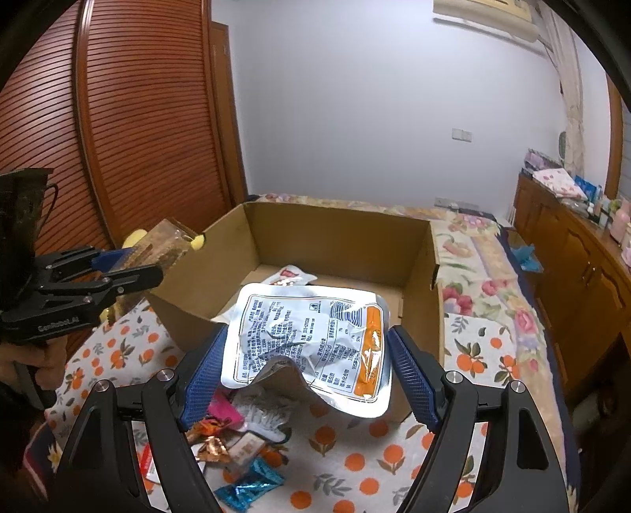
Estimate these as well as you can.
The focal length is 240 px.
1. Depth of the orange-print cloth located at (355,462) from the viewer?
176 mm
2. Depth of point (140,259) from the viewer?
170 mm
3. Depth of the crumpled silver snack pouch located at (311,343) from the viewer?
102 mm
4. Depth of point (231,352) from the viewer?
104 mm
